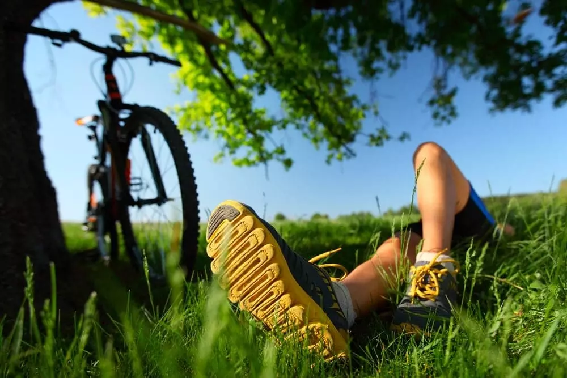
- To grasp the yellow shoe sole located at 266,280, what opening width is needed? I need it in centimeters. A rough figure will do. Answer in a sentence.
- That'd be about 11cm.
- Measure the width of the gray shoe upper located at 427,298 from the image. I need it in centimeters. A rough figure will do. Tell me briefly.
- About 10cm.
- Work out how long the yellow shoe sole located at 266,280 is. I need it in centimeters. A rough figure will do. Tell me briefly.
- Probably 32cm.
